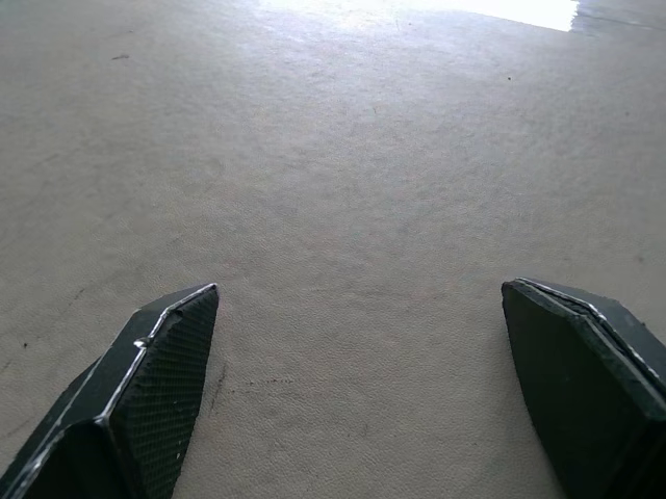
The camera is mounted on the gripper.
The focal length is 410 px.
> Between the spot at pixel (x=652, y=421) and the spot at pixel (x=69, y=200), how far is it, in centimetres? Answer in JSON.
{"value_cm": 15.6}
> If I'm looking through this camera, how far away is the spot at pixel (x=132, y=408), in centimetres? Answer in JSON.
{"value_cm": 6.1}
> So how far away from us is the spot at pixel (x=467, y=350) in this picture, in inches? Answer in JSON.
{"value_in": 3.9}
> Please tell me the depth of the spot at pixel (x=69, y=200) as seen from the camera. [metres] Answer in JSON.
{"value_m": 0.134}
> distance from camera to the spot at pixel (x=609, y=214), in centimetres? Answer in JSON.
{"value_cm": 12.8}
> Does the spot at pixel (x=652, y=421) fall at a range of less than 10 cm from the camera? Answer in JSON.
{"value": true}
